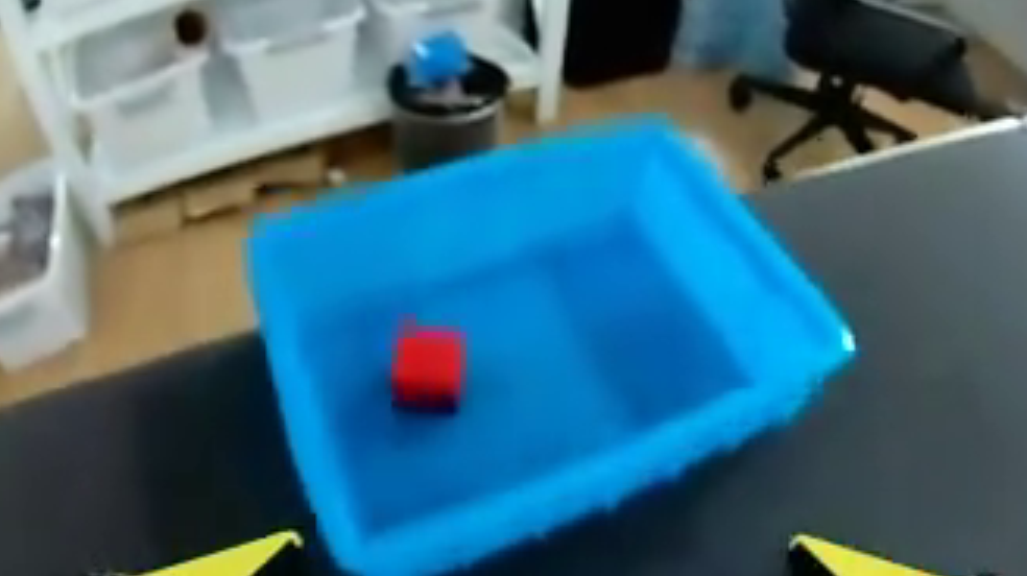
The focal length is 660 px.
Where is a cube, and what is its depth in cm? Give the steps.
Pixel: (427, 364)
Edges: (427, 327), (427, 411)
Apparent size = 411 - 327 = 84 px
True size ~ 3.8 cm
Depth = focal length * true size / apparent size = 660 * 3.8 / 84 = 29.9 cm
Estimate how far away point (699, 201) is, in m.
0.333
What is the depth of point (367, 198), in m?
0.296
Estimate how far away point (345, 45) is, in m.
1.251
